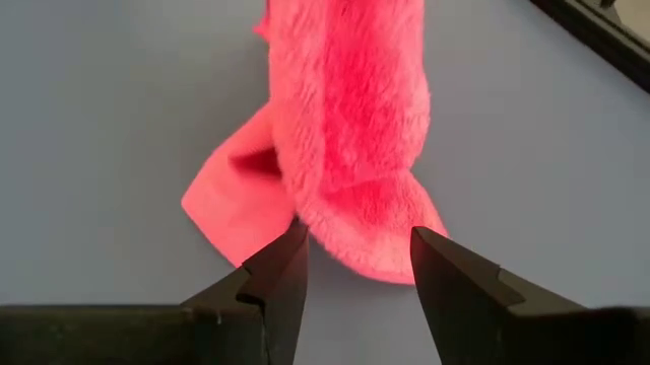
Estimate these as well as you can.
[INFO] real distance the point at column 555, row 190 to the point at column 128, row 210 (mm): 298
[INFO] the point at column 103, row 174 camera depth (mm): 227
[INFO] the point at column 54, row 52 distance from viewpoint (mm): 268
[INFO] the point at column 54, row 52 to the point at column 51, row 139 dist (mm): 86
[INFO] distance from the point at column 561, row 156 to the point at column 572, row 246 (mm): 71
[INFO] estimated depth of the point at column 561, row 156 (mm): 246
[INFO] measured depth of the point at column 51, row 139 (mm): 236
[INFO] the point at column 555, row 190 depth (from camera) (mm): 235
